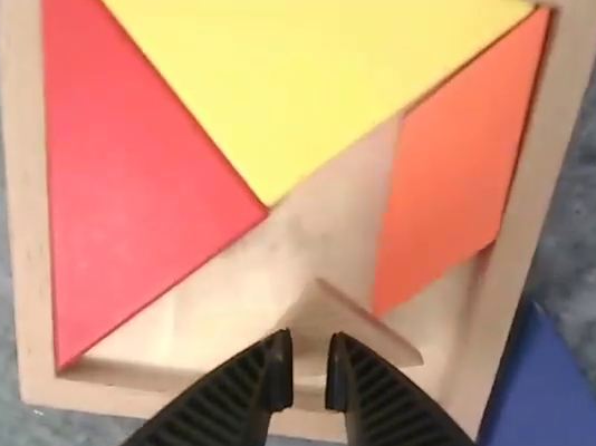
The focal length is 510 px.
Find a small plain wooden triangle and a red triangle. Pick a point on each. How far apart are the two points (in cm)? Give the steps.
Small plain wooden triangle: at (355, 321), depth ≈ 13.1 cm
Red triangle: at (121, 187), depth ≈ 11.5 cm
Offset across the image ≈ 6.3 cm
Depth offset = 13.1 - 11.5 = 1.6 cm
Distance = √(offset across the image² + depth offset²) = √(6.3² + 1.6²) = 6.5 cm
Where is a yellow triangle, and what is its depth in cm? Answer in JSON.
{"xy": [299, 77], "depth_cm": 10.5}
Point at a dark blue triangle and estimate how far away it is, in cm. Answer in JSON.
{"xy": [550, 410], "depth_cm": 13.4}
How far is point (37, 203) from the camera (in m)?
0.118
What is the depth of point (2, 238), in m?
0.128
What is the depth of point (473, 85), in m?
0.107
